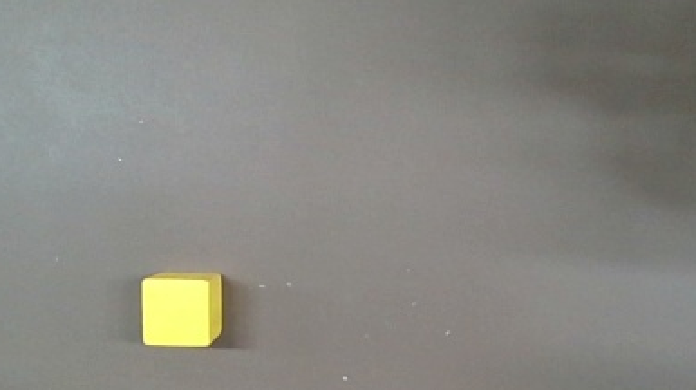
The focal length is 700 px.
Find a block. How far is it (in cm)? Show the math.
Location: (179, 302)
Endpoints: (181, 273), (181, 345)
Size in the image = 345 - 273 = 72 px
Physical size: about 5.3 cm
Depth = focal length * physical size / size in the image = 700 * 5.3 / 72 = 51.5 cm
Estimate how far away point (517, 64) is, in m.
0.53
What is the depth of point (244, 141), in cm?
54.7
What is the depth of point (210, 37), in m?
0.54
